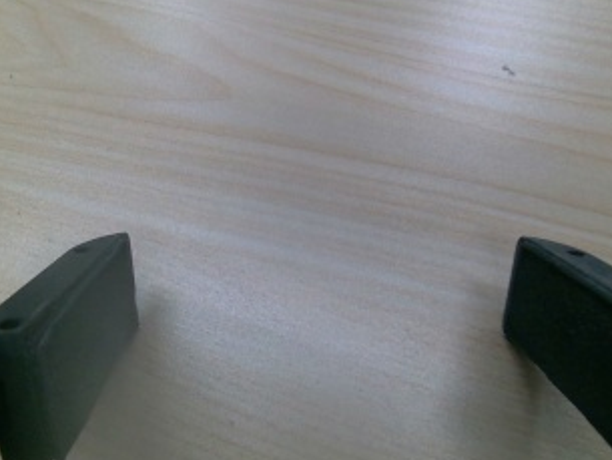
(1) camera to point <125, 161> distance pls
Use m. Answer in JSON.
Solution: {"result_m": 0.121}
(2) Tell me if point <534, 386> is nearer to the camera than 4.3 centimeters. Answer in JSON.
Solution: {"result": false}
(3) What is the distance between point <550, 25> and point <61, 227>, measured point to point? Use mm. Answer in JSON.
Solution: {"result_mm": 171}
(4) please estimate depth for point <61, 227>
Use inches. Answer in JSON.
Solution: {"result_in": 4.3}
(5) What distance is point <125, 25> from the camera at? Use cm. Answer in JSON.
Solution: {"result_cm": 14.7}
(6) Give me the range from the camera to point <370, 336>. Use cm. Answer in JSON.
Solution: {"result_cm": 10.1}
